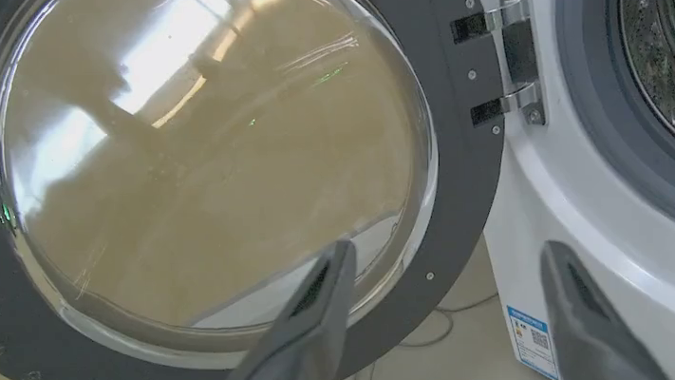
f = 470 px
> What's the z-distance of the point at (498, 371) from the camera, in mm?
~679 mm
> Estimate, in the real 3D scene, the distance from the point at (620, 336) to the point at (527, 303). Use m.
~0.533 m
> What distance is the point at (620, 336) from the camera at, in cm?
~7.1 cm
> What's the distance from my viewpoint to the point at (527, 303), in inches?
~21.8 in
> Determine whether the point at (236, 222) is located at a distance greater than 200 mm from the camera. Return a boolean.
true
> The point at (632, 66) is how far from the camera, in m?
~0.382 m
